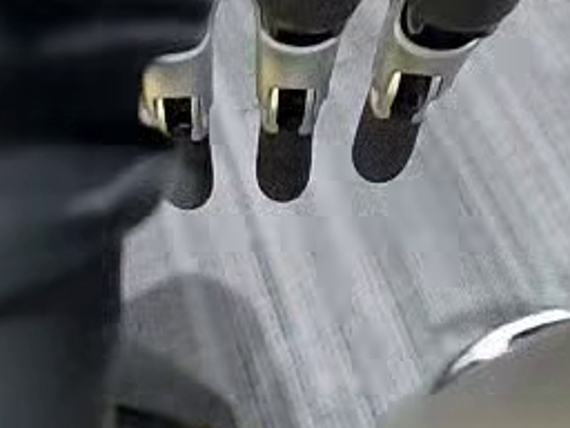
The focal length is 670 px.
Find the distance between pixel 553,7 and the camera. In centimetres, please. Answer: Roughly 67.0 cm from the viewpoint.
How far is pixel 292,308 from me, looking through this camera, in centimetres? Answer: Approximately 63.0 cm.
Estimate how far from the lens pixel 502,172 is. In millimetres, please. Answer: Depth: 620 mm.
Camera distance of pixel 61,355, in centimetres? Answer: It's about 6.2 cm away.
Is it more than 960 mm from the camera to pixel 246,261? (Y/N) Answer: N.
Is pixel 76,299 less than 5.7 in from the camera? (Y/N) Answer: Y.
